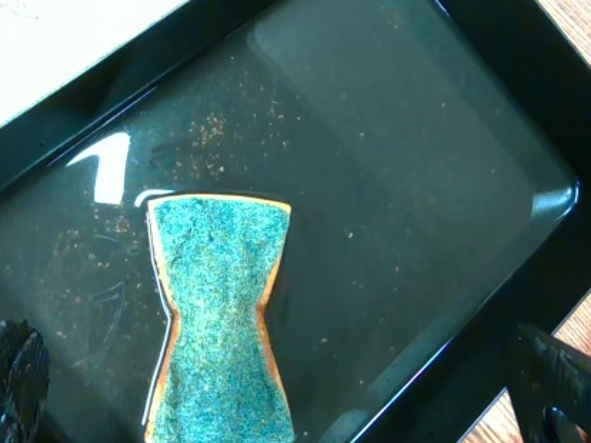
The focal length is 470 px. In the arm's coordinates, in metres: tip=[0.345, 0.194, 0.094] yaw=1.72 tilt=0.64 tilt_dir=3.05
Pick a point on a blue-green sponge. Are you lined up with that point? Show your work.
Blue-green sponge: pixel (219, 307)
Going straight down, the gripper lands at: (238, 317)
Gap right in the image ≈ -0.007 m
Gap up in the image ≈ 0.003 m
Image right, in the arm's axes = (cos(yaw), sin(yaw)) = (cos(1.72), sin(1.72)) = (-0.149, 0.989)
Image up, in the arm's axes = (-sin(yaw), cos(yaw)) = (-0.989, -0.149)
Move = gap right · image right + gap up · image up = -0.007 · (-0.149, 0.989) + 0.003 · (-0.989, -0.149) = (-0.002, -0.007) m
Goal = tip + move = (0.345, 0.194) + (-0.002, -0.007) = (0.343, 0.187) m
Distance to move = √((-0.002)² + (-0.007)²) = 0.007 m
Lined up (within 0.02 m)? 0.007 < 0.02, so yes
